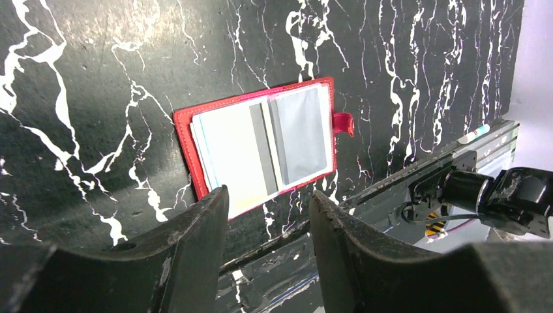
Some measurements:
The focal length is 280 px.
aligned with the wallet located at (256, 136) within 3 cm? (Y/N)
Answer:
N
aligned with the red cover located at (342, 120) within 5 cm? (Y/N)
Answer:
N
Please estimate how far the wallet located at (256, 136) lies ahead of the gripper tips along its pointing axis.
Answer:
0.092 m
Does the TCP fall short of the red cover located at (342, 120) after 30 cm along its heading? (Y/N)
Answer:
N
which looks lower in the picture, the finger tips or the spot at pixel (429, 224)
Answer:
the spot at pixel (429, 224)
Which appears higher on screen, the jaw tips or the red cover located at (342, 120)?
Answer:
the red cover located at (342, 120)
